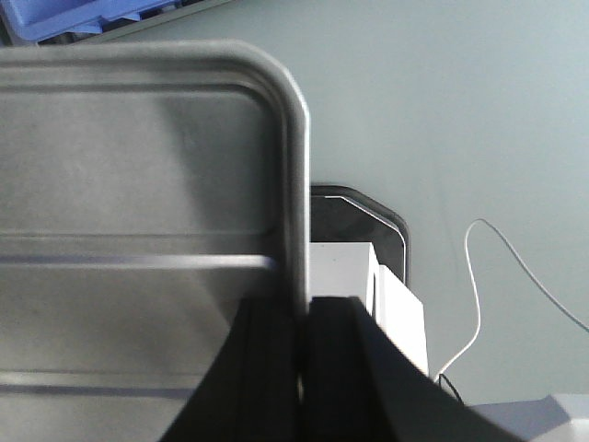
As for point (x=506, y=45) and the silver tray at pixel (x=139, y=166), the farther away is point (x=506, y=45).
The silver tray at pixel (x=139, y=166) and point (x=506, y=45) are 94 centimetres apart.
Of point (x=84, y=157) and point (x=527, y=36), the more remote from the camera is point (x=527, y=36).
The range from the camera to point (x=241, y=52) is 10 centimetres.
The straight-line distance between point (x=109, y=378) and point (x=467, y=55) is 92 centimetres.
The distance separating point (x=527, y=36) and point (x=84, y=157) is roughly 96 centimetres.
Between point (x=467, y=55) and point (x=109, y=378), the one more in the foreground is point (x=109, y=378).
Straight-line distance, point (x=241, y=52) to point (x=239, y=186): 4 centimetres.
